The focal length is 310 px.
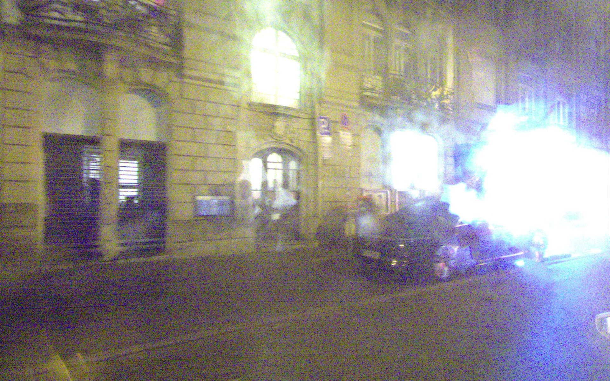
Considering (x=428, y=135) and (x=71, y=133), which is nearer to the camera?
(x=71, y=133)

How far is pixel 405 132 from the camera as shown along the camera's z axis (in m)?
11.2

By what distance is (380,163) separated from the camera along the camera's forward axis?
1046 cm

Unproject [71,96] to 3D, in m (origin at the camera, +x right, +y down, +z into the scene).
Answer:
(-4.71, -1.85, 6.25)

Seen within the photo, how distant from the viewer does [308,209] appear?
350 inches

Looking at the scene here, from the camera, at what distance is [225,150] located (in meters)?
7.53

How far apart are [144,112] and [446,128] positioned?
33.2 ft

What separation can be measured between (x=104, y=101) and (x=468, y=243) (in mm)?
7669

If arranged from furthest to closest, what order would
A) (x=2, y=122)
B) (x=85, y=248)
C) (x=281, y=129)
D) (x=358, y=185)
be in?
(x=358, y=185) > (x=281, y=129) > (x=85, y=248) > (x=2, y=122)

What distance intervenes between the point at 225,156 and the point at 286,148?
1.84 metres

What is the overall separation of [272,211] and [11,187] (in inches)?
210

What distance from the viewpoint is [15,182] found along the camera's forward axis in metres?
5.62

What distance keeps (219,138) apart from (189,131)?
27.1 inches

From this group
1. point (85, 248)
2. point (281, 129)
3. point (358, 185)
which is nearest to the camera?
point (85, 248)

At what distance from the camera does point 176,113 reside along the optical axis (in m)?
6.96

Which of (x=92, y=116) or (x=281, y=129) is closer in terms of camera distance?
(x=92, y=116)

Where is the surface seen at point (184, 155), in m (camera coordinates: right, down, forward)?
(-2.78, -0.81, 7.06)

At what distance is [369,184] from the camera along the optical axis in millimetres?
10221

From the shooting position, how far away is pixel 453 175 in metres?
12.0

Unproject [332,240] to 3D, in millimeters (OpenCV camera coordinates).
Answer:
(712, 1280, 8814)

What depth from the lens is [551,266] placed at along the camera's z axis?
21.5 ft

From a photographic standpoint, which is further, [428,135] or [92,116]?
[428,135]

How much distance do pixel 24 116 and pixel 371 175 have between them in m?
8.63
